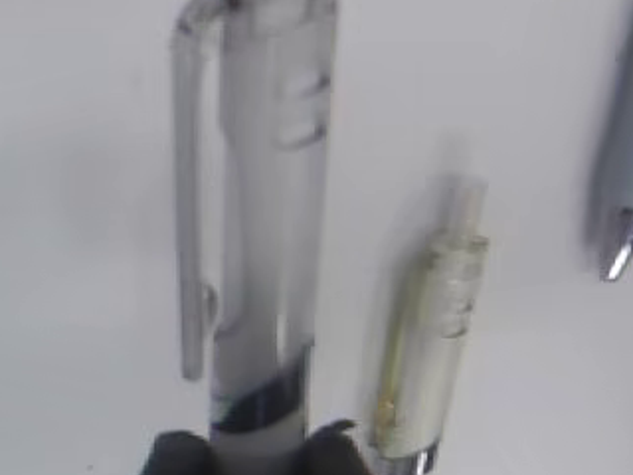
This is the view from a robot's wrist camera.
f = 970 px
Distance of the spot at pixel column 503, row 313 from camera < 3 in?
no
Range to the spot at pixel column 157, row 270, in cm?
about 18.6 cm
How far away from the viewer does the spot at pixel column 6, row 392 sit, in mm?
about 190 mm
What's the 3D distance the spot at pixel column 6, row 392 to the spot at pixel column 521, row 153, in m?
about 0.111 m
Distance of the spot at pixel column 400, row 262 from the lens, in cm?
about 19.4 cm
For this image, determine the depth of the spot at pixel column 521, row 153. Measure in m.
about 0.191 m
